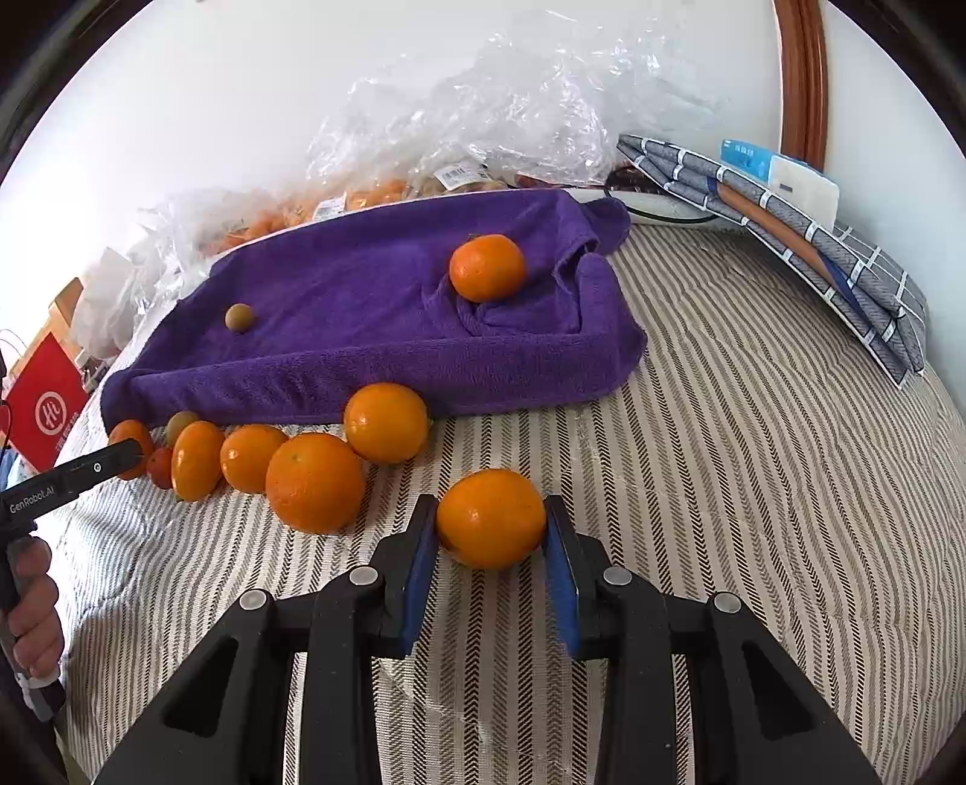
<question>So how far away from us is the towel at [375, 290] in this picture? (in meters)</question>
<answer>Maybe 0.238 meters.</answer>
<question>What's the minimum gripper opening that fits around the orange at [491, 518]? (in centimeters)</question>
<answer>Best guess: 3.1 centimeters.</answer>
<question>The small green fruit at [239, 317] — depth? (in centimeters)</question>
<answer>23.0 centimeters.</answer>
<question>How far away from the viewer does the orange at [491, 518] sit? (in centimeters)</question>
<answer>Around 9.8 centimeters.</answer>
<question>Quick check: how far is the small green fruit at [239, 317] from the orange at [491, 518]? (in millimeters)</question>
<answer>approx 253 millimeters</answer>
